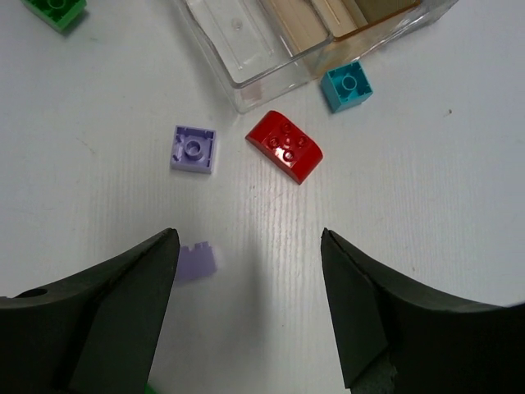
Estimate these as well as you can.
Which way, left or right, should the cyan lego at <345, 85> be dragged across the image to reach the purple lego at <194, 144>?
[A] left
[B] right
A
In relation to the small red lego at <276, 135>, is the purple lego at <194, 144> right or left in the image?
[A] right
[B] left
B
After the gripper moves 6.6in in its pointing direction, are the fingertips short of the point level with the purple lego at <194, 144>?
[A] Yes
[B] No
B
